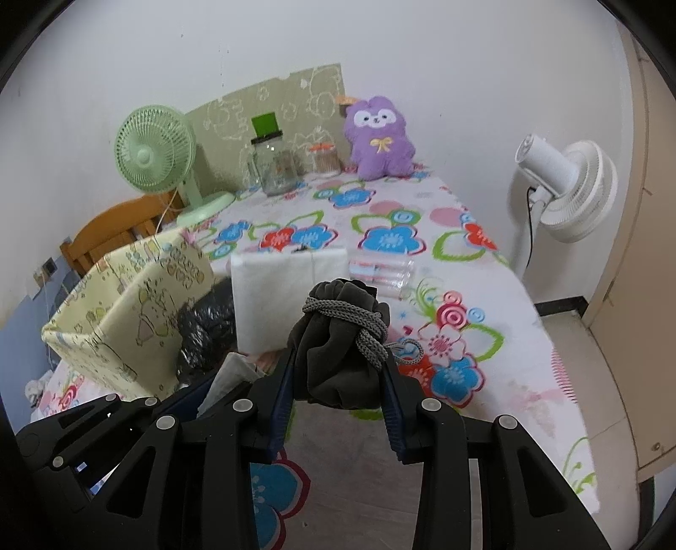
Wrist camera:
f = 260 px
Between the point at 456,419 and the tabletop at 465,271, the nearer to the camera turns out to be the point at 456,419.
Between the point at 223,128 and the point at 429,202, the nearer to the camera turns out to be the point at 429,202.
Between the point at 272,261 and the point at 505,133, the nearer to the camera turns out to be the point at 272,261.
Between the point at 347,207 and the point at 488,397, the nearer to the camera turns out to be the point at 488,397.
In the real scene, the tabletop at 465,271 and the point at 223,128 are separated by 68.3 cm, point to point.
